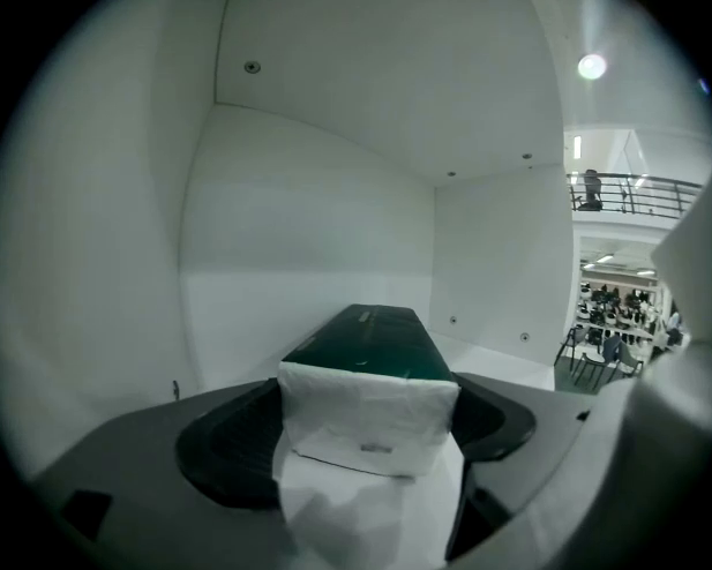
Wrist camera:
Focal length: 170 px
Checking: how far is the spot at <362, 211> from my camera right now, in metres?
~0.219 m
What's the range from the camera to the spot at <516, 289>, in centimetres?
~20.7 cm
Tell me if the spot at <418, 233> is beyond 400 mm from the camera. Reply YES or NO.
NO
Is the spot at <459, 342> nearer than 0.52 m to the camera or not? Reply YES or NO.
YES
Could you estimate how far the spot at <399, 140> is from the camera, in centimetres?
~18.6 cm
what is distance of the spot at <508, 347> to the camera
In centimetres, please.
~21.3 cm
